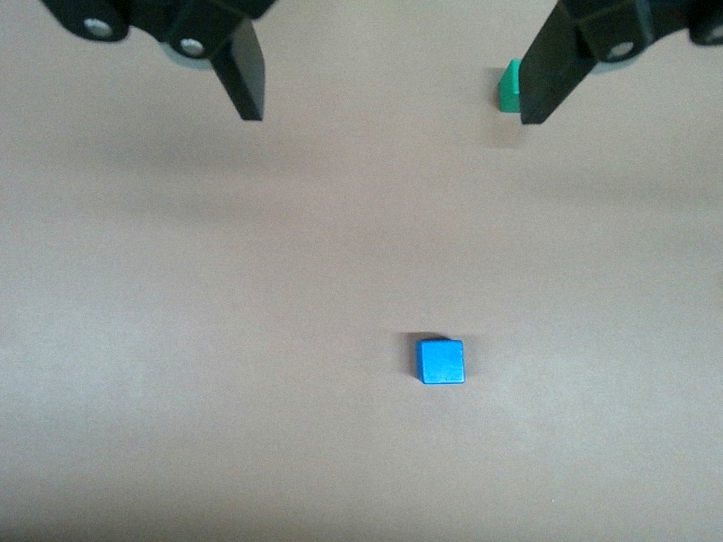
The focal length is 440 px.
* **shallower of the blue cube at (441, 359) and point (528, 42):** blue cube at (441, 359)
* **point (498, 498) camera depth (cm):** 53.1
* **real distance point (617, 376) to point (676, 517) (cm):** 17.7
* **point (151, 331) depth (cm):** 55.7
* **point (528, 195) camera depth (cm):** 58.6
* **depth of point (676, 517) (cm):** 52.9
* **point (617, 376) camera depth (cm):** 55.3
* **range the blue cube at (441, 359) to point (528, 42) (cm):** 46.5
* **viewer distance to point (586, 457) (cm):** 53.8
